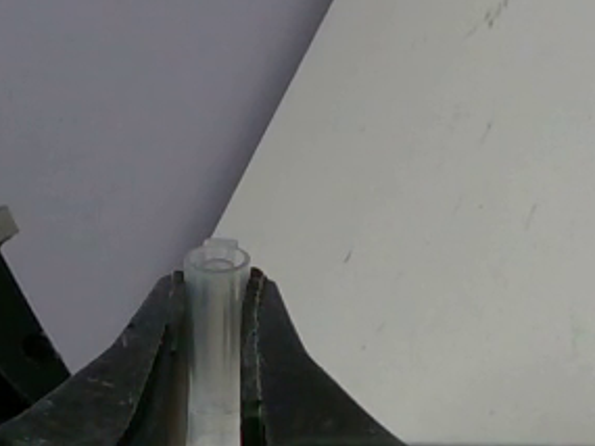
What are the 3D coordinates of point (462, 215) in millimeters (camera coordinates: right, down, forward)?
(111, -5, 564)

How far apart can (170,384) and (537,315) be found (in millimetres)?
419

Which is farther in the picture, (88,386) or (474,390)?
(474,390)

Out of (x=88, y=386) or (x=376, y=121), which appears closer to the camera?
(x=88, y=386)

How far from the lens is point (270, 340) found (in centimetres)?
11.1

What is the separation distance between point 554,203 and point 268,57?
0.41 m

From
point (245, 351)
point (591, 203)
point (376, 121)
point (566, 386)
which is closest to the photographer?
point (245, 351)

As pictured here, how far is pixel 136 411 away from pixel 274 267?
0.63m

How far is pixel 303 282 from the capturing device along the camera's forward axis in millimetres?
672

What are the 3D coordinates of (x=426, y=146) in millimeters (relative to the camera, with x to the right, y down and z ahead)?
(96, -58, 622)

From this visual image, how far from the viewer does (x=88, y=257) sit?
79.2cm

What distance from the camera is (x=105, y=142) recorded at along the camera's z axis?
2.546ft

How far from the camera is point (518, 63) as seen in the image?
0.58 metres

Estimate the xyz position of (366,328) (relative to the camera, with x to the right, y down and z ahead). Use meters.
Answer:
(0.048, 0.075, 0.593)

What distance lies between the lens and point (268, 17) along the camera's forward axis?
0.83 meters

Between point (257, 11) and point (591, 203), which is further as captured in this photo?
point (257, 11)

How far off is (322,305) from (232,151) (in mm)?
256

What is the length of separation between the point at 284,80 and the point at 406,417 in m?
0.43

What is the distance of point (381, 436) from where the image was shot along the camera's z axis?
8.0cm

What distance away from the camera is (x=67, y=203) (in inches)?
30.32

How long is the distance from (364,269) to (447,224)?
8.0 centimetres

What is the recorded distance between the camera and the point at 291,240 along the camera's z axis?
2.333 feet

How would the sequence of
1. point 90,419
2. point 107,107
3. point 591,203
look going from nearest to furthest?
1. point 90,419
2. point 591,203
3. point 107,107
